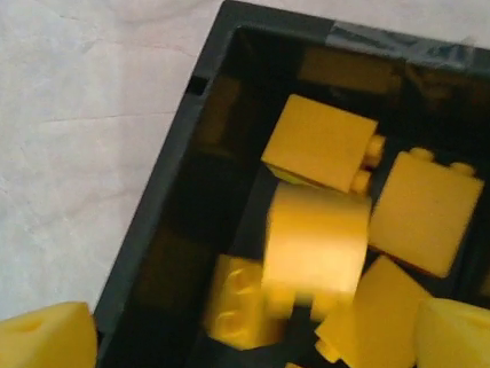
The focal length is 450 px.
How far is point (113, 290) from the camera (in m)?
0.145
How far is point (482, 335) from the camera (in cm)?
7.3
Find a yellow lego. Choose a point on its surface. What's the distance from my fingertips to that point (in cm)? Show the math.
Where the fingertips would meet: pixel (253, 325), depth ≈ 9.3 cm
Yellow lego: pixel (370, 334), depth ≈ 16.1 cm
Ahead = object depth - fingertip depth = 16.1 - 9.3 = 6.8 cm
Right of the fingertips ≈ 4.3 cm
Down from the fingertips ≈ 2.9 cm
Distance = sqrt(ahead^2 + right^2 + down^2) = sqrt(6.8^2 + 4.3^2 + 2.9^2) = 8.6 cm
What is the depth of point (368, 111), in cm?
18.9
